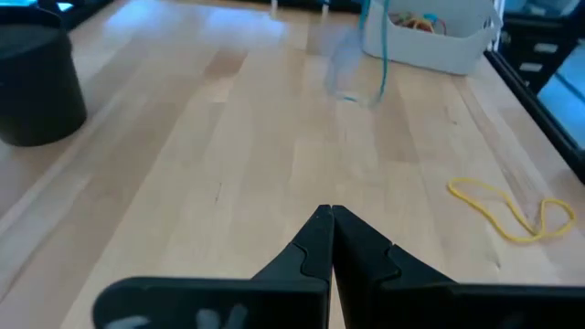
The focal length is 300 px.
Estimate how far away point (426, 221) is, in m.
0.28
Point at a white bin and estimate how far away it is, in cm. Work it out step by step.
Pixel: (448, 53)
Opposite edges: (364, 37), (495, 37)
Apparent size = 495 - 364 = 131 px
True size ≈ 18.9 cm
Distance from the camera = focal length * true size / apparent size = 300 * 18.9 / 131 = 43.3 cm
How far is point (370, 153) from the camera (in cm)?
33.3
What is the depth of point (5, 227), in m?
0.24
